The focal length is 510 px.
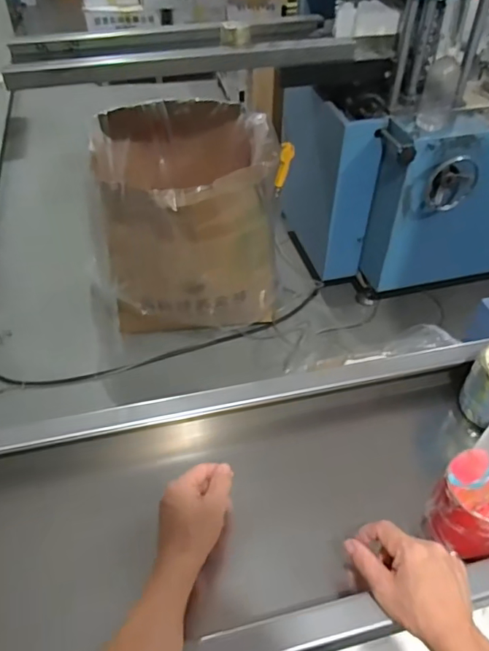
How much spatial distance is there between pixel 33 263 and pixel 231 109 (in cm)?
115.2

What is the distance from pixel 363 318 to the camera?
2.161 m

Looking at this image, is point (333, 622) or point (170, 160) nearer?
point (333, 622)

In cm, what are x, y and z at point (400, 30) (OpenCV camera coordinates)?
(46.8, -88.8, 156.1)

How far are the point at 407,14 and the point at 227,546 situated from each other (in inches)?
61.72

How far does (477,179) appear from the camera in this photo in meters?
1.687

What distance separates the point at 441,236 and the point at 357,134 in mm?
461

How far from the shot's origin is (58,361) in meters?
2.155

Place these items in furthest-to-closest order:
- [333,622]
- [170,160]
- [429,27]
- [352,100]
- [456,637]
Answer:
[170,160] → [352,100] → [429,27] → [333,622] → [456,637]

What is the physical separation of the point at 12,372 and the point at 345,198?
145.4 cm

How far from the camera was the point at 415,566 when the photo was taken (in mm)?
461

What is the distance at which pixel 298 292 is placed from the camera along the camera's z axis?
84.56 inches

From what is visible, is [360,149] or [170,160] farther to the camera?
[170,160]

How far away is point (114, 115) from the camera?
189.2 cm

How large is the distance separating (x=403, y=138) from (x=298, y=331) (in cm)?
76.0

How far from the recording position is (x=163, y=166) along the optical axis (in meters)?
2.041

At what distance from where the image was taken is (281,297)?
208.4cm

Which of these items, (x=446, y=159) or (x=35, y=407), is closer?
(x=446, y=159)

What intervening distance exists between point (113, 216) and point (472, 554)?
1389mm

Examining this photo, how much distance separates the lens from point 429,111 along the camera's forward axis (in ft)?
5.181

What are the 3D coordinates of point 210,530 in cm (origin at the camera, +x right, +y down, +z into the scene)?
(-3.4, 20.5, 50.8)

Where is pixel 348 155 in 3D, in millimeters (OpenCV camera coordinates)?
(353, -577, 1755)

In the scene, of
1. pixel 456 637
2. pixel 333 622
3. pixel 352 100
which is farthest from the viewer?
pixel 352 100
